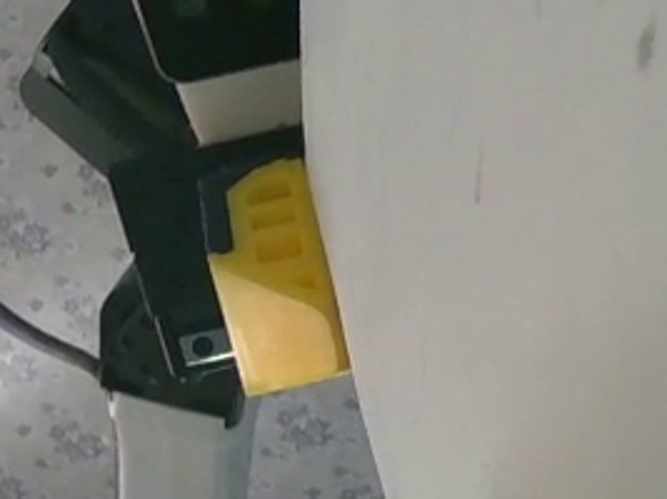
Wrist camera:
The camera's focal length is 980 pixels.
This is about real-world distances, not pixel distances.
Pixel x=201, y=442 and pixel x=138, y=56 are 7 inches apart.
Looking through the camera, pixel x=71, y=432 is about 34 inches away.
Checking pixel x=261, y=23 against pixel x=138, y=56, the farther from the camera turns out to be pixel x=138, y=56.
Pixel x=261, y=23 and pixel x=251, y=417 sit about 9 inches from each other.
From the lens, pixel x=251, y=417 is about 17 inches away.
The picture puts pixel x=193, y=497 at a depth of 17 inches.
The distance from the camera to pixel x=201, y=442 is 16 inches.
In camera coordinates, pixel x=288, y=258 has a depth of 9 inches.
